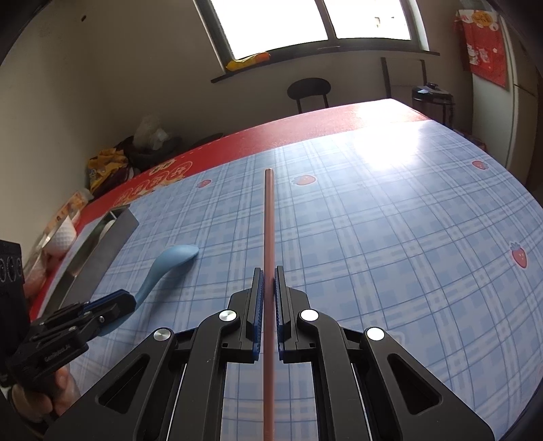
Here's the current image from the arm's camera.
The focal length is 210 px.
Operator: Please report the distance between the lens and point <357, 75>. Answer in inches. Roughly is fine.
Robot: about 37 in
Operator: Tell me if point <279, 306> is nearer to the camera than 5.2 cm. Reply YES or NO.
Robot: NO
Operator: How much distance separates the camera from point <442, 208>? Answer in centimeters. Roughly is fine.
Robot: about 15 cm
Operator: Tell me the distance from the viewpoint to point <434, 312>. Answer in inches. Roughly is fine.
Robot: about 4 in
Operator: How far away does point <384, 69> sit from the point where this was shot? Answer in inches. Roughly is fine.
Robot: about 34 in
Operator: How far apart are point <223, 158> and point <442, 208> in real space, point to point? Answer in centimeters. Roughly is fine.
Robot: about 38 cm
